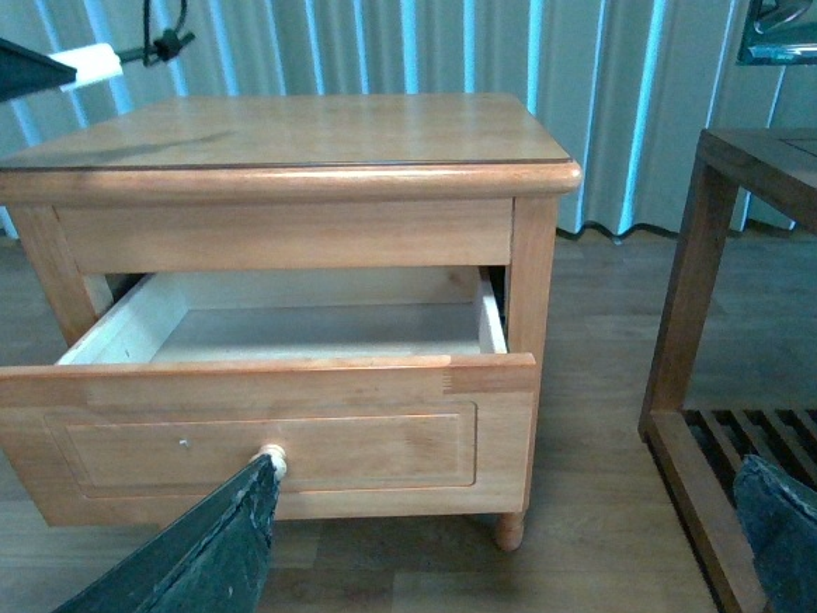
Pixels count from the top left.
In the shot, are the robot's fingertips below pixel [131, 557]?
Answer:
No
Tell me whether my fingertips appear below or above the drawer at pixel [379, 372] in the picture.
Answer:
Below
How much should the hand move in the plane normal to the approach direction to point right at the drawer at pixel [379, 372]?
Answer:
Left: 5.5 cm, down: 13.0 cm
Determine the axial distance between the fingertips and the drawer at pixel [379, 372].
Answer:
Around 23.1 cm
